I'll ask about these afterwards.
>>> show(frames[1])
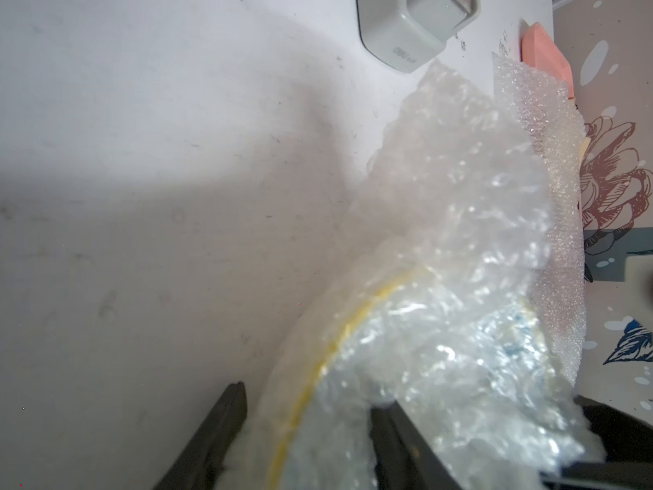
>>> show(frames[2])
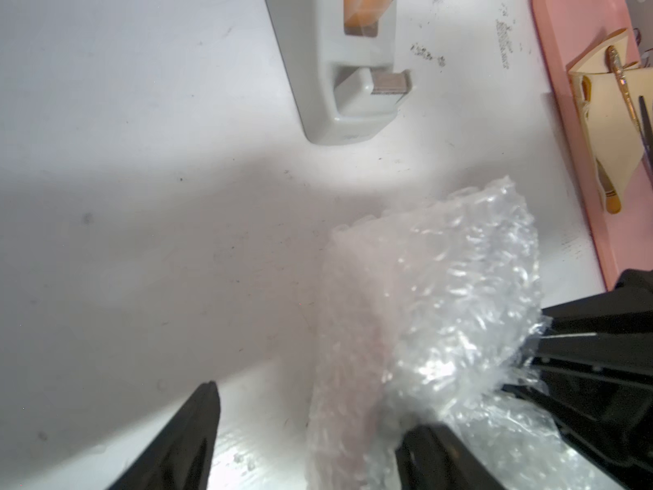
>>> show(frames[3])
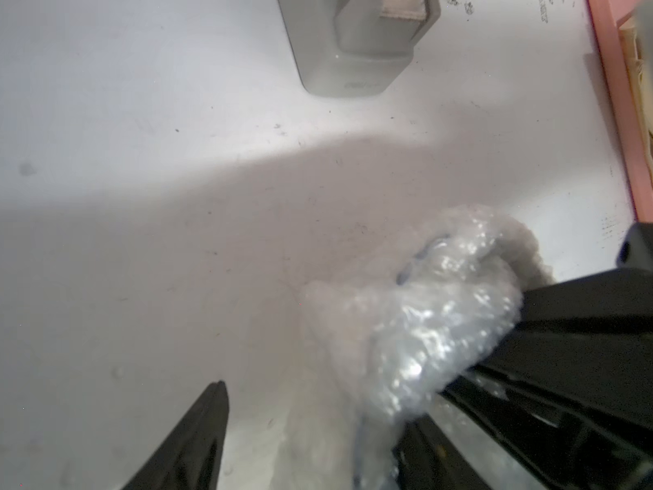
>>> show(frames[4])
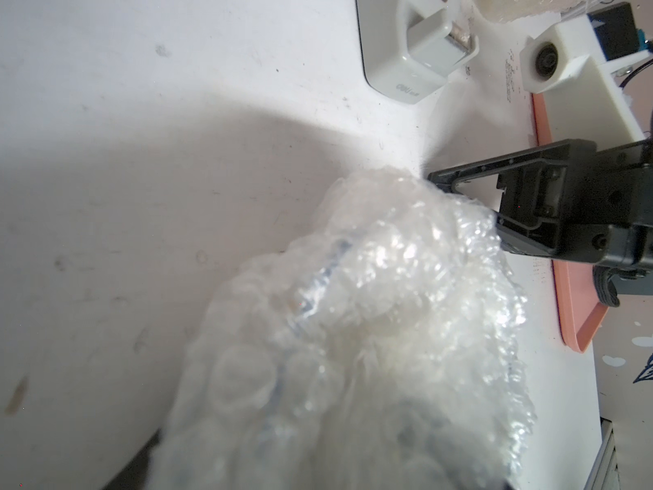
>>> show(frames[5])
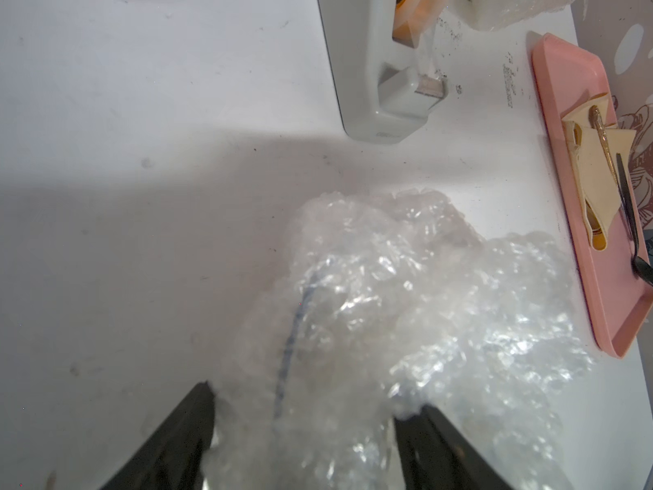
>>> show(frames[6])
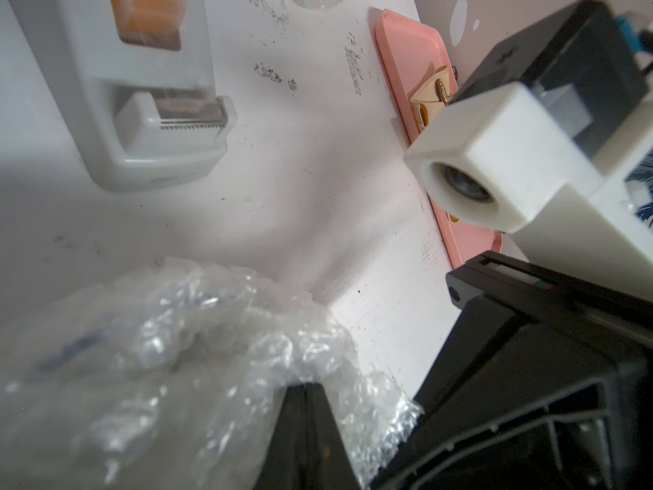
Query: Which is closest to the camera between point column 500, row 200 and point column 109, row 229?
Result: I'd say point column 500, row 200.
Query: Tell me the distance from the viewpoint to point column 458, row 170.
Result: Depth: 86mm.
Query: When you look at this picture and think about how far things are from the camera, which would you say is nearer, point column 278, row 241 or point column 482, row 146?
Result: Point column 482, row 146 is nearer.
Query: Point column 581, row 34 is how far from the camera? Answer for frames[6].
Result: Point column 581, row 34 sits about 67mm away.
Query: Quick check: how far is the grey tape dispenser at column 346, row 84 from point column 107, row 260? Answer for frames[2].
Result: Looks like 124mm.
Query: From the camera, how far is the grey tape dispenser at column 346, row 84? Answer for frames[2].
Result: The camera is 128mm from the grey tape dispenser at column 346, row 84.
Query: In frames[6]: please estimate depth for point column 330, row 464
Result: Estimated at 62mm.
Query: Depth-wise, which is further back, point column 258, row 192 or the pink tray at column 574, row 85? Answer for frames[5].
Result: The pink tray at column 574, row 85 is further away.
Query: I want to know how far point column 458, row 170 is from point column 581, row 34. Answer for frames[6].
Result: Straight line: 36mm.
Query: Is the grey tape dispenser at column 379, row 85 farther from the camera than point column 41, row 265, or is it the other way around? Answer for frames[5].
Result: The grey tape dispenser at column 379, row 85 is more distant.
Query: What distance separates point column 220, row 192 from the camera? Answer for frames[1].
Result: Somewhere near 91mm.
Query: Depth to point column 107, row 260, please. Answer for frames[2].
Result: 100mm.
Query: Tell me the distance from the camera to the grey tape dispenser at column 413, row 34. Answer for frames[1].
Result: Roughly 141mm.
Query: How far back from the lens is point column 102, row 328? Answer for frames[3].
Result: Depth: 87mm.
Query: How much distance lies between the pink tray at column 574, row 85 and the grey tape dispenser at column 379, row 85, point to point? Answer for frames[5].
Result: Approximately 458mm.
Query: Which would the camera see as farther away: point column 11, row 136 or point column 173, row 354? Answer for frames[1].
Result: That would be point column 173, row 354.
